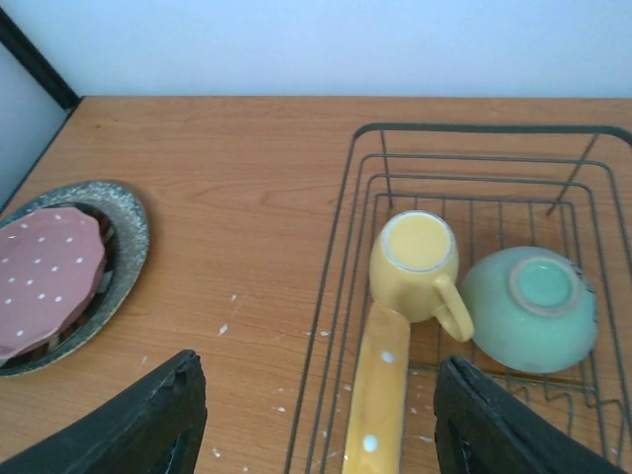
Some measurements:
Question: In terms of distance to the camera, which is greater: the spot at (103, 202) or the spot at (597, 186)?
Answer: The spot at (103, 202)

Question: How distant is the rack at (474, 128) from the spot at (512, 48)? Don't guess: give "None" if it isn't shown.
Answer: 7.6 inches

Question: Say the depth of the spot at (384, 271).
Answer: 12.6 inches

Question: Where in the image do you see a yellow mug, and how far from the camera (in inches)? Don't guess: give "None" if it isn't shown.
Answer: (415, 262), 11.9 inches

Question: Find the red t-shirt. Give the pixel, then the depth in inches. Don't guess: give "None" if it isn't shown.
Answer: None

